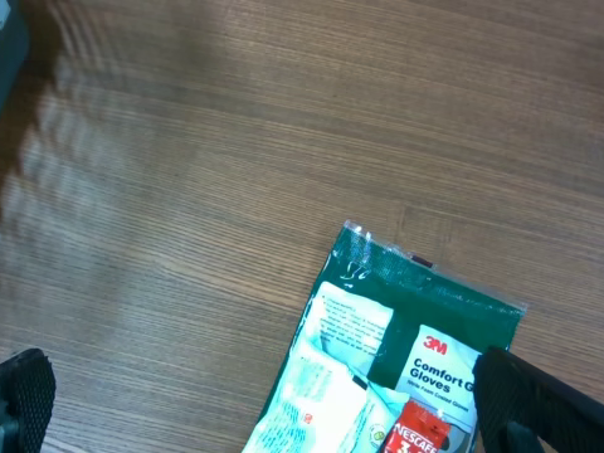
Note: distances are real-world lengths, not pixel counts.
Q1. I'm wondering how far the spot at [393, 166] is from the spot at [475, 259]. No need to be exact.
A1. 93mm

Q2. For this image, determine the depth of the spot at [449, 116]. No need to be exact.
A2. 344mm

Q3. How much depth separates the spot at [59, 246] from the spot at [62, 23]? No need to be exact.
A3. 45mm

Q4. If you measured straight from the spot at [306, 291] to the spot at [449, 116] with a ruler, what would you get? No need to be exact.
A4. 186mm

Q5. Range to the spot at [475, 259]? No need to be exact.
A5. 315mm

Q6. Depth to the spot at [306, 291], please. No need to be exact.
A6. 294mm

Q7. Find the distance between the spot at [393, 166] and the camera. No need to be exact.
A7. 327mm

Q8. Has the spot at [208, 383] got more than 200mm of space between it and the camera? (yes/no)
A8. yes

